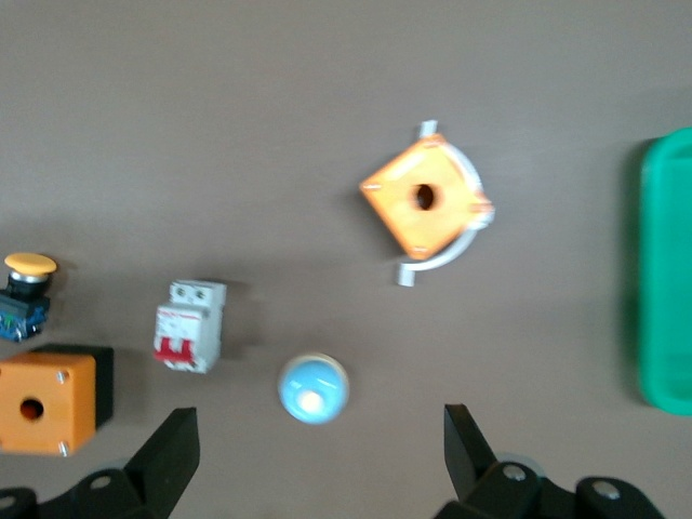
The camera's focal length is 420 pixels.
Query: Report the depth value at the blue dome button at (314, 389). Use a full sentence.
Result: Seen from the camera, the blue dome button at (314, 389) lies at a depth of 37.7cm.
Query: how far away is the circuit breaker at (191, 324) from the camera in this shot
Use a full sentence.
Result: From the lens, the circuit breaker at (191, 324) is about 34.9cm away.
Query: Which is at less depth: the orange box at (424, 198) or the green tray at (662, 271)? Use a full sentence.
Result: Of the orange box at (424, 198) and the green tray at (662, 271), the lower depth value goes to the orange box.
Query: Camera-to-pixel (215, 82) range? Use a full sentence.
Result: The depth at pixel (215, 82) is 39.0cm.
Query: How far away from the viewer does pixel (112, 79) sit? Use a full sentence.
Result: Along the camera's viewing axis, pixel (112, 79) is 39.0cm out.
